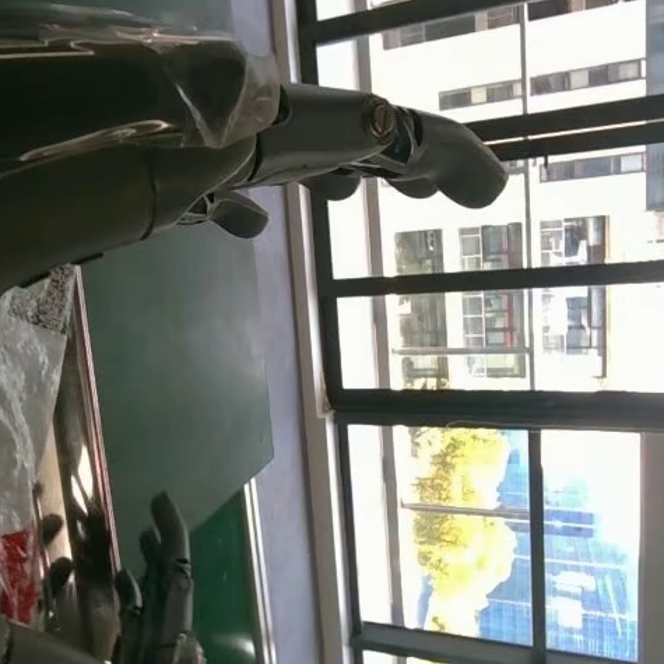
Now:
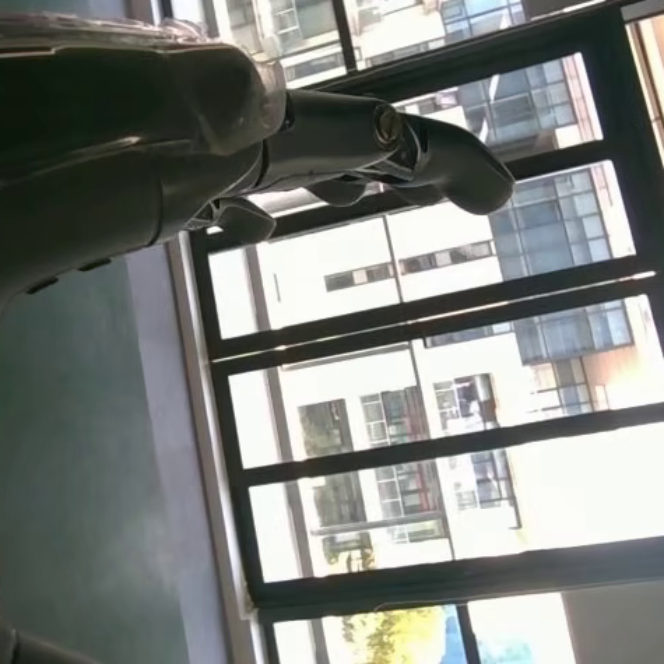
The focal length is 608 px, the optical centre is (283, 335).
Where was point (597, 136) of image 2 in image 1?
out of view
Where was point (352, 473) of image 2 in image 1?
[440, 302]
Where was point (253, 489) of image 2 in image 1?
[341, 301]
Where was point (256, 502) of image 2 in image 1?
[342, 314]
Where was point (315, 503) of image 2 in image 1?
[399, 327]
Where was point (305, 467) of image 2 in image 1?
[394, 284]
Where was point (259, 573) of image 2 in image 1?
[338, 379]
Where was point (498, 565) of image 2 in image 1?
[579, 400]
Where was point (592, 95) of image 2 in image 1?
out of view
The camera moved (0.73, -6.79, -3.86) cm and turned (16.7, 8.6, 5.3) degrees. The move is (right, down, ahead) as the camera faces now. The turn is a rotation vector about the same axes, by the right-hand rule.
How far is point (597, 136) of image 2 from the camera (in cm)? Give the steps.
Same point in image 1: out of view, so can't triangulate
Estimated depth: about 275.1 cm
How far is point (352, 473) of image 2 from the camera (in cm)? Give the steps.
Same point in image 1: (440, 302)
Lens distortion: small
With the camera's turn undone = (440, 302) rotated by (-16.7, -8.6, -5.3) degrees = (352, 470)
Parallax in y = 470 - 473 = -3 px, too small to triangulate
Estimated depth: about 307.0 cm
